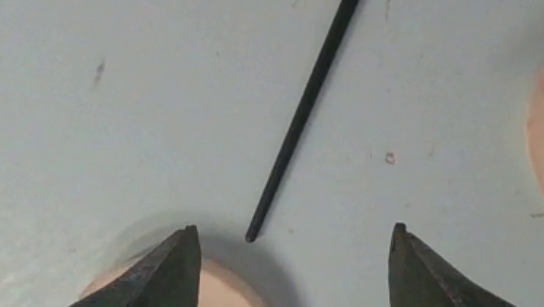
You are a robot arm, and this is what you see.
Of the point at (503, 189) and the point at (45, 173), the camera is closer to the point at (503, 189).
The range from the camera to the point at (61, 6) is 0.25 metres.
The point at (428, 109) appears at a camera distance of 0.22 metres.
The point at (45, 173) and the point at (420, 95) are 0.15 metres apart.
